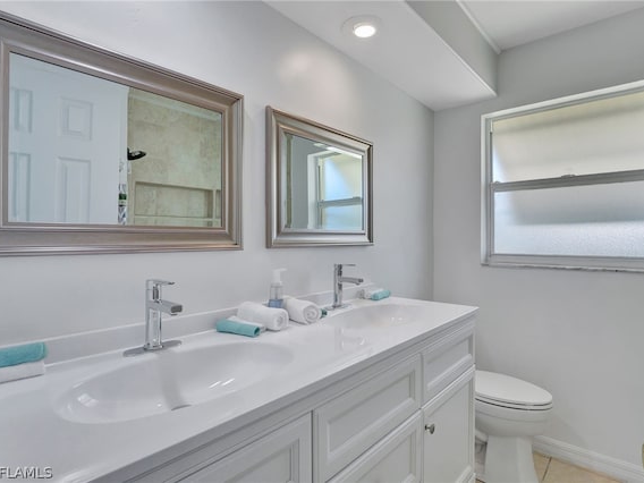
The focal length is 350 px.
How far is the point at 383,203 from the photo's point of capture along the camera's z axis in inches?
75.0

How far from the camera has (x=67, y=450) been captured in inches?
18.9

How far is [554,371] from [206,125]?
83.7 inches

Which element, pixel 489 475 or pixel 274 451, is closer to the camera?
pixel 274 451

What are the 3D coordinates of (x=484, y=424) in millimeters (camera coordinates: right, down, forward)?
(791, 889, 1673)

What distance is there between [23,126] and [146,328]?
0.54 meters

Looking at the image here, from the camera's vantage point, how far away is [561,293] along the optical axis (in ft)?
6.15

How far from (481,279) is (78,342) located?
2052 millimetres

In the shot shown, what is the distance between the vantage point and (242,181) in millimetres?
1216

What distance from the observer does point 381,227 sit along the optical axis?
188 cm

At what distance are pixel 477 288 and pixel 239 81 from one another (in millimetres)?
1802

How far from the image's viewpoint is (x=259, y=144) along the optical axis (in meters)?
1.28

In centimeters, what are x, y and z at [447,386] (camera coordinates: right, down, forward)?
(46, 53, 127)

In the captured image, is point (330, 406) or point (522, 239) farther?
point (522, 239)

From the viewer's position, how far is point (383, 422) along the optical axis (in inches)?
37.2

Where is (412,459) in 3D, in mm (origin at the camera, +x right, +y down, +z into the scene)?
(281, 677, 1077)

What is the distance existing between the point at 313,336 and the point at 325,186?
74 cm

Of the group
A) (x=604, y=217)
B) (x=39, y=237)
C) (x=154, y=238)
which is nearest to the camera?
(x=39, y=237)

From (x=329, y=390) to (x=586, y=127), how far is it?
205cm

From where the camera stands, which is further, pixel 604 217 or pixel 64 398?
pixel 604 217

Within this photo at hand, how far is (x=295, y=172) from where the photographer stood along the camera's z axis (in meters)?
1.41

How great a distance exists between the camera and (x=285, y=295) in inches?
53.7

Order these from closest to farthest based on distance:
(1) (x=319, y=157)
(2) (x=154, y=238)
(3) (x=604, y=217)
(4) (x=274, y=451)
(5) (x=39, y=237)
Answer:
(4) (x=274, y=451) → (5) (x=39, y=237) → (2) (x=154, y=238) → (1) (x=319, y=157) → (3) (x=604, y=217)
